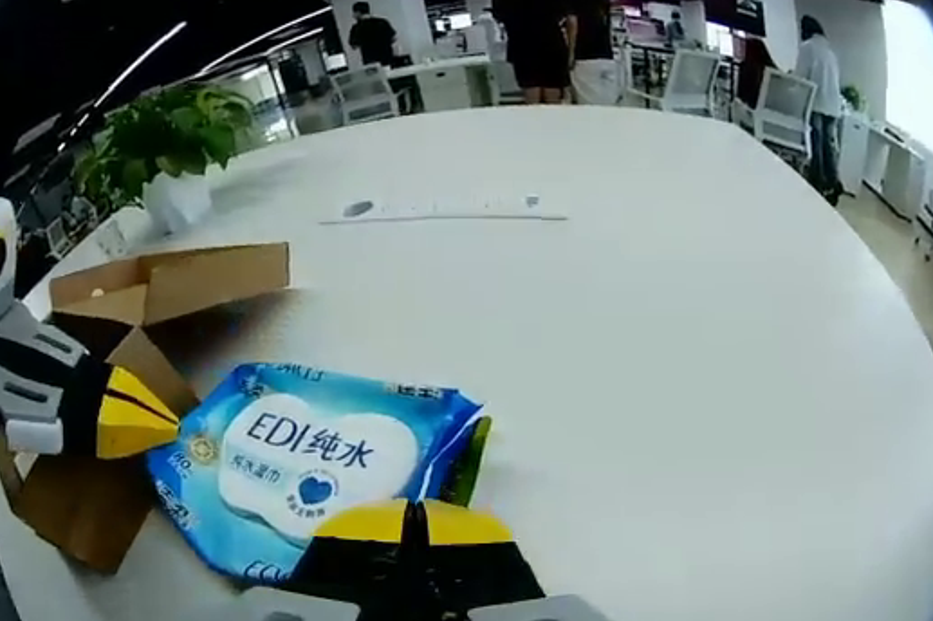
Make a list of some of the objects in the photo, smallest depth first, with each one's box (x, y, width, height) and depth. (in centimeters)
1. blue wet wipes pack: [146, 363, 334, 220]; 17.1 cm
2. white power strip: [319, 195, 249, 29]; 37.9 cm
3. green potted plant: [74, 85, 179, 146]; 51.8 cm
4. white office chair: [628, 49, 94, 68]; 140.2 cm
5. white office chair: [491, 60, 32, 45]; 253.3 cm
6. white desk: [388, 54, 110, 58]; 260.9 cm
7. white office chair: [330, 63, 69, 62]; 281.6 cm

